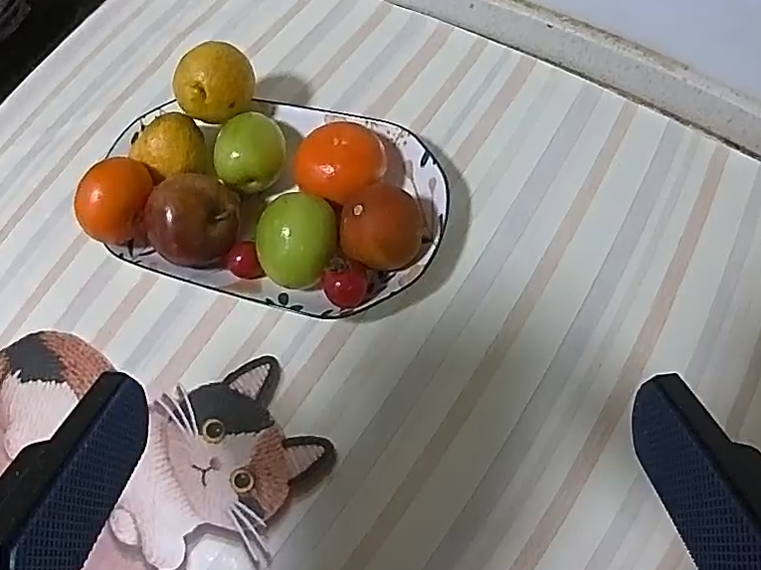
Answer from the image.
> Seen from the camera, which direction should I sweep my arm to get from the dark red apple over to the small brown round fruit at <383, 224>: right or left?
Right
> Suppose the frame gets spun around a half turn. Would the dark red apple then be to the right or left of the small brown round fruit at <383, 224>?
Right
